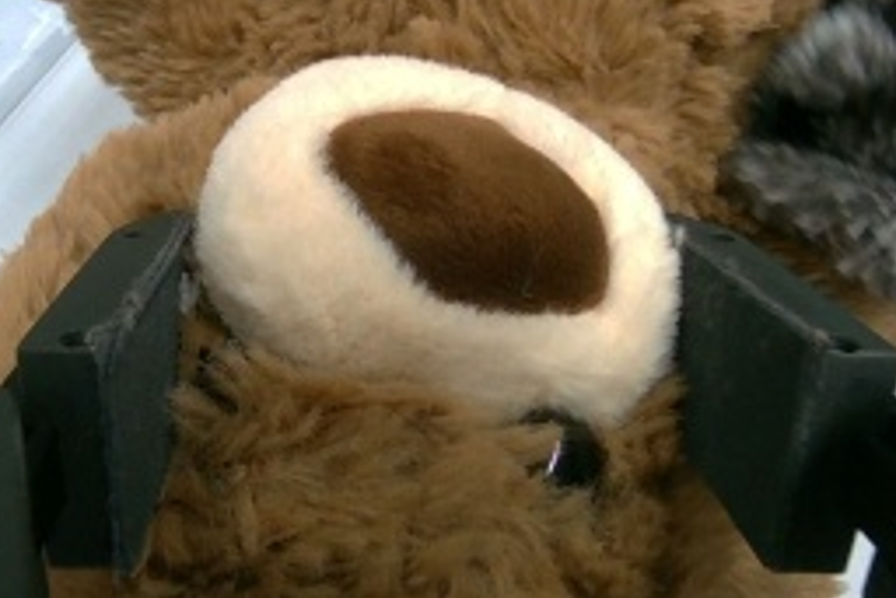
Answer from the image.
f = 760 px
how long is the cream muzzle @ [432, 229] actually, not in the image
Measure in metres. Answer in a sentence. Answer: The longest measurement of the cream muzzle @ [432, 229] is around 0.059 metres.
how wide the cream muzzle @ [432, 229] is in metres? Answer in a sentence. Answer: To fit around the cream muzzle @ [432, 229], the fingers should spread 0.040 metres.
